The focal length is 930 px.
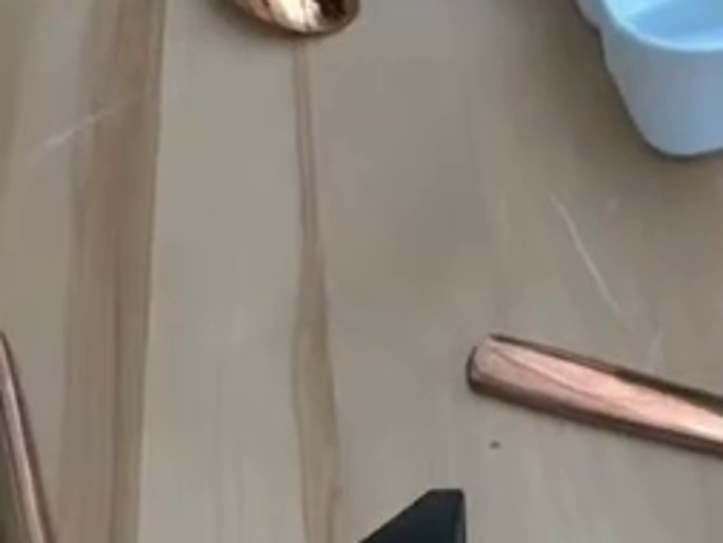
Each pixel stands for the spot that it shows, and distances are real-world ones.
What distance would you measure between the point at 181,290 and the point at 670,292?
13.0 centimetres

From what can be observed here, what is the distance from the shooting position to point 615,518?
19.5 centimetres

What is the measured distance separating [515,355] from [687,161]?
82 mm

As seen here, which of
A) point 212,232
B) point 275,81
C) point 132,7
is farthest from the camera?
point 132,7

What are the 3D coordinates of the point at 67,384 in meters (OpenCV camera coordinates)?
(-0.072, 0.029, 0.249)

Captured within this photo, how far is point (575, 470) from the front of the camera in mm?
204

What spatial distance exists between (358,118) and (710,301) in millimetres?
123

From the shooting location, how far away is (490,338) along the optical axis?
0.230 meters

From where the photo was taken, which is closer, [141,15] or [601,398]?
[601,398]

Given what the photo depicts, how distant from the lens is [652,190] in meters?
0.253

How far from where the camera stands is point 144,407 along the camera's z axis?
240mm

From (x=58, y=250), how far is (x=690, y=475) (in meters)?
0.184

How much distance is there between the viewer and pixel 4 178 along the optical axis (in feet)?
0.998

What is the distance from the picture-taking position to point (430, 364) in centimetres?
23.1

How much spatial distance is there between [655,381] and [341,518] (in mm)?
80

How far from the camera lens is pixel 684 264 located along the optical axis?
0.234 meters

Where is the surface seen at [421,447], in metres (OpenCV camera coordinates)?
(0.014, 0.041, 0.216)

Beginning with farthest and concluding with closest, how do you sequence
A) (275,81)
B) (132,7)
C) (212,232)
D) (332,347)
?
1. (132,7)
2. (275,81)
3. (212,232)
4. (332,347)

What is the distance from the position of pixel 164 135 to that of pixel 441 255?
0.335ft

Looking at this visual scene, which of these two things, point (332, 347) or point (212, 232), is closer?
point (332, 347)

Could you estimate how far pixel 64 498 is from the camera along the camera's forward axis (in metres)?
0.228

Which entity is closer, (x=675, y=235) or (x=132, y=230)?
(x=675, y=235)

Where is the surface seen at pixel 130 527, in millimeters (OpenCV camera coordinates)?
(-52, 59, 219)
